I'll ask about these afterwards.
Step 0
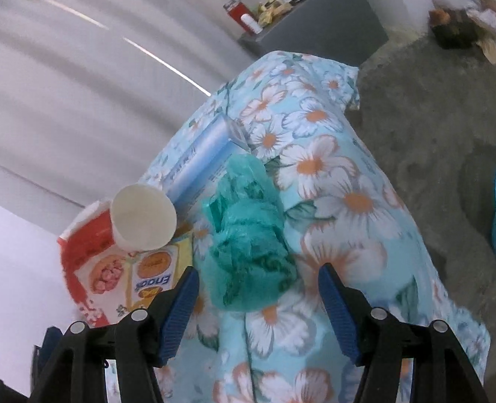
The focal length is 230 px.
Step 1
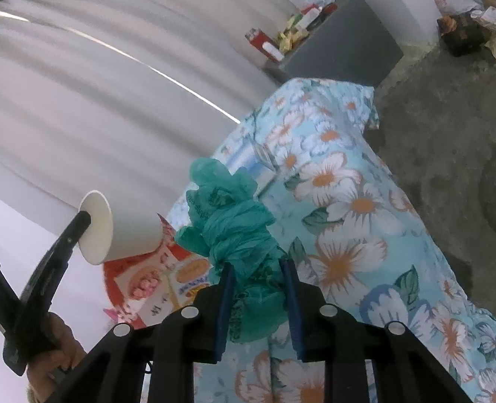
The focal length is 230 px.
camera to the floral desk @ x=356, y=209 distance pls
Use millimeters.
164 millimeters

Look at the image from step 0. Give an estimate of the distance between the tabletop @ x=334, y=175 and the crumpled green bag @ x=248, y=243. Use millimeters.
80 millimeters

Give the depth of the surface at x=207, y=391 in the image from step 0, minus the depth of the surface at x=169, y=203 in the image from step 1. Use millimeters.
-1264 millimeters

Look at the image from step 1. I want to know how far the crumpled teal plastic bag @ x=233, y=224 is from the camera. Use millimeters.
135 millimeters

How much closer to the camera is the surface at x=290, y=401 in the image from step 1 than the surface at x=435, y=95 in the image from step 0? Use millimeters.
420 millimeters

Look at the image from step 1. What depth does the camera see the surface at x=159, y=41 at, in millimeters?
832 millimeters

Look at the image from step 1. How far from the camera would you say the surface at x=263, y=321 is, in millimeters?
122 millimeters

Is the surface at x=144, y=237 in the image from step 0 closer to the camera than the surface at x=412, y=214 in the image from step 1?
no

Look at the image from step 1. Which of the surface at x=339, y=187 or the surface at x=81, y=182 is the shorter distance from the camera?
the surface at x=339, y=187

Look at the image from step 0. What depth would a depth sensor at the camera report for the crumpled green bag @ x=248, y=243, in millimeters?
147 millimeters

